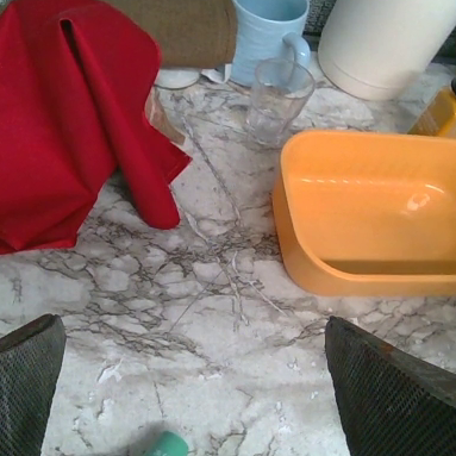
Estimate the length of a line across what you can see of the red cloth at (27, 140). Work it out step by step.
True size ~ 19.2 cm
Edges: (4, 11), (47, 247)
Size in pixels = sqrt((47 - 4)**2 + (247 - 11)**2) = 240 px
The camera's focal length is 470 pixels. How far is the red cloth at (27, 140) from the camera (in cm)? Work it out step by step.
Depth = focal length * true size / size in pixels = 470 * 19.2 / 240 = 37.6 cm
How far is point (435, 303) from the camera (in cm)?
46.1
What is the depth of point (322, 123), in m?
0.552
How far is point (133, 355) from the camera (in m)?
0.386
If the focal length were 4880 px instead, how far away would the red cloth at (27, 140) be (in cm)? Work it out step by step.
Depth = focal length * true size / size in pixels = 4880 * 19.2 / 240 = 390.4 cm
